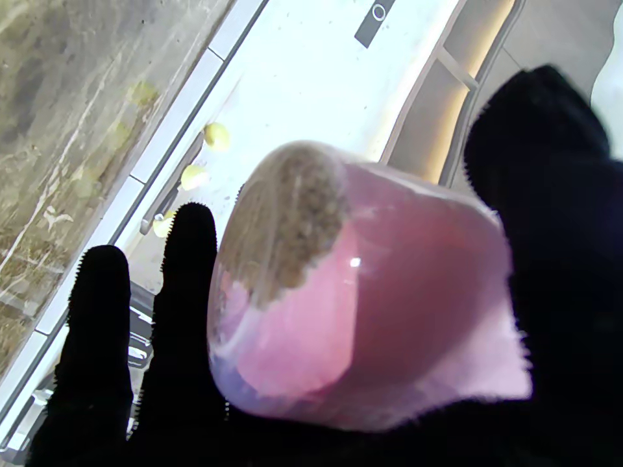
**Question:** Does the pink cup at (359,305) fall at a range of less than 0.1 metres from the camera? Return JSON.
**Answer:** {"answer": true}

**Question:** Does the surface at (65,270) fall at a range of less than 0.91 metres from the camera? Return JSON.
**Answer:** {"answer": true}

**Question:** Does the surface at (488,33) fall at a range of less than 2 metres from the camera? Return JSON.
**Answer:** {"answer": true}

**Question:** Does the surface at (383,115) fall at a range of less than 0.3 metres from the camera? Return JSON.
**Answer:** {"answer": false}

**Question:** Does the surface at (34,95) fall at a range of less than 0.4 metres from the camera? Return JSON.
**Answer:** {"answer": true}

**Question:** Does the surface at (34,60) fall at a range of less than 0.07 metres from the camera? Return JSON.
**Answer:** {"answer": false}

